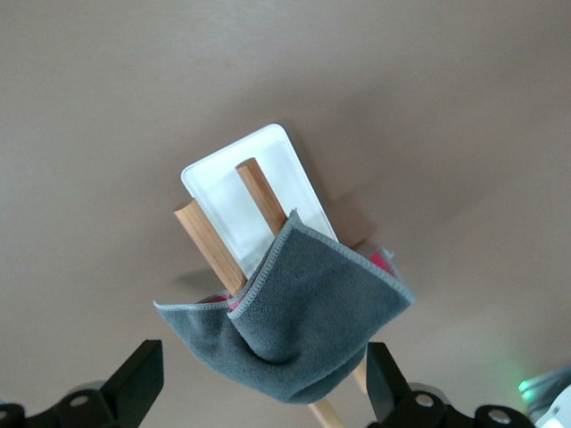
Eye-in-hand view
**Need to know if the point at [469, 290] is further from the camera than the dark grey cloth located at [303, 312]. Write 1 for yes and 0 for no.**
1

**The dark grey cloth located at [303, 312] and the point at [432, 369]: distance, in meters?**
Around 0.318 meters, point to point.

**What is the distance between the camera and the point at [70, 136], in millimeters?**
The camera is 312 millimeters from the point at [70, 136].

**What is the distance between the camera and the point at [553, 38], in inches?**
About 12.1 inches from the camera.

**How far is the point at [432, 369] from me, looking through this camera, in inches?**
The depth is 18.4 inches.

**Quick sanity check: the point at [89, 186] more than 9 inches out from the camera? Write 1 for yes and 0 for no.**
1

